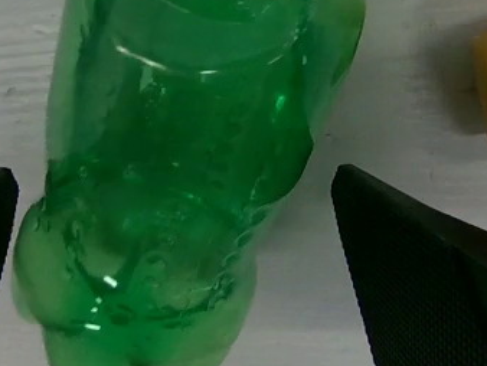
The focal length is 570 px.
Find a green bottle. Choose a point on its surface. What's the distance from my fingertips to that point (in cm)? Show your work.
Where the fingertips would meet: pixel (174, 171), depth ≈ 14.9 cm
Green bottle: pixel (198, 108), depth ≈ 10.5 cm
Ahead = object depth - fingertip depth = 10.5 - 14.9 = -4.4 cm
Right of the fingertips ≈ 0.5 cm
Down from the fingertips ≈ -1.7 cm
Total distance = √(ahead² + right² + down²) = √((-4.4)² + 0.5² + (-1.7)²) = 4.7 cm
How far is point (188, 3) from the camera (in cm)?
9.9
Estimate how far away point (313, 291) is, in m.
0.18
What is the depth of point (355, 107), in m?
0.16
